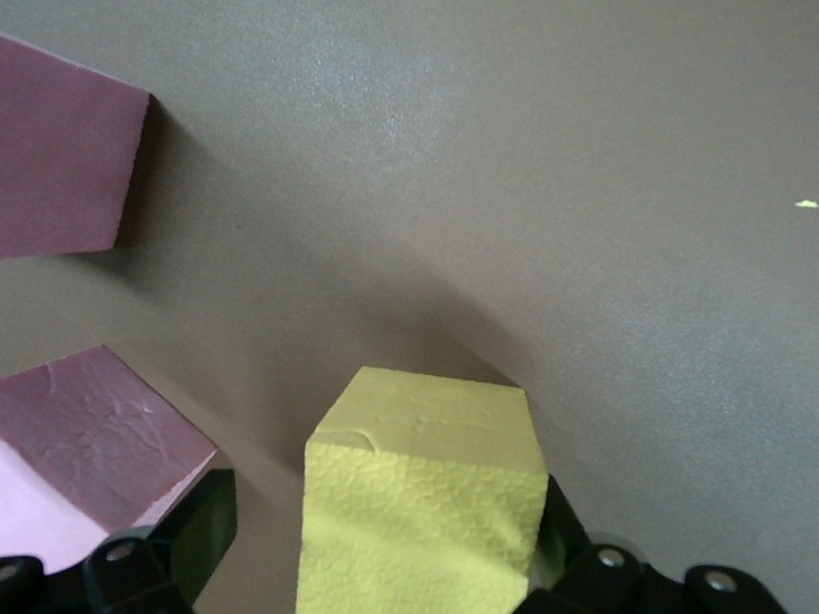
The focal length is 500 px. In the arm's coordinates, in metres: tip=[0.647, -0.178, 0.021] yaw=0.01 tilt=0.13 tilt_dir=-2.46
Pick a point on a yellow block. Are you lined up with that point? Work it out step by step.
Yellow block: pixel (422, 507)
Spot straight below the gripper: (382, 499)
Offset right in the picture ≈ 0.017 m
Offset up in the picture ≈ 0.022 m
Picture right, in the arm's axes = (cos(yaw), sin(yaw)) = (cos(0.01), sin(0.01)) = (1.000, 0.010)
Picture up, in the arm's axes = (-sin(yaw), cos(yaw)) = (-0.010, 1.000)
Move = offset right × picture right + offset up × picture up = 0.017 × (1.000, 0.010) + 0.022 × (-0.010, 1.000) = (0.017, 0.022) m
Target = tip + move = (0.647, -0.178) + (0.017, 0.022) = (0.664, -0.156) m
Length of the move = √(0.017² + 0.022²) = 0.028 m
Lined up (within 0.02 m)? 0.028 ≥ 0.02, so no
